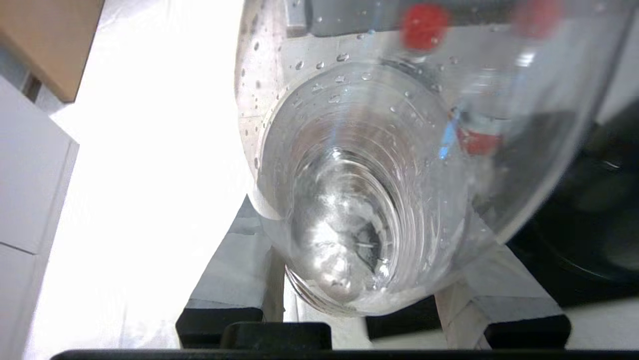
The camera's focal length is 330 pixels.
distance between the spot at (167, 205) and the spot at (94, 253) (m):
0.32
the spot at (596, 199) observed depth (m):
0.29
viewer distance to the spot at (116, 150) (m):
1.54
the spot at (72, 252)–the spot at (382, 334) distance (m):
1.41
the spot at (110, 76) / the spot at (596, 199) distance (m):
2.16
the spot at (167, 205) distance from lens (m):
1.39
depth order the spot at (110, 76) vs the spot at (72, 252) - farther:
spot at (110, 76)
